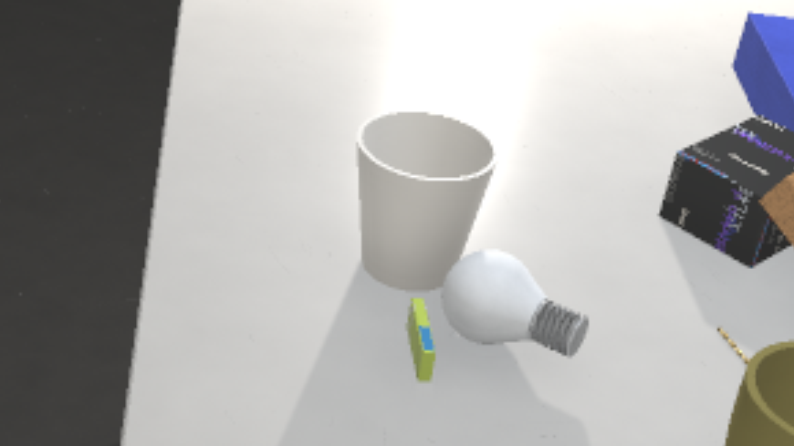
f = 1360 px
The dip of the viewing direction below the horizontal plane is 32°.
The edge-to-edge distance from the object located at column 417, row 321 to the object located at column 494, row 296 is 1 centimetre.
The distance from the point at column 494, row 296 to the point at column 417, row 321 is 5 centimetres.
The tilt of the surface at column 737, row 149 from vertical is 90°.
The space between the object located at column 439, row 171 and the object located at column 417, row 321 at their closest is 3 centimetres.
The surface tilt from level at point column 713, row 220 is 90°.
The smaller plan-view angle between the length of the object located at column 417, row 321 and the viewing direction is 11°.
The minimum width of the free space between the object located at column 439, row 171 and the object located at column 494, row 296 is 2 centimetres.
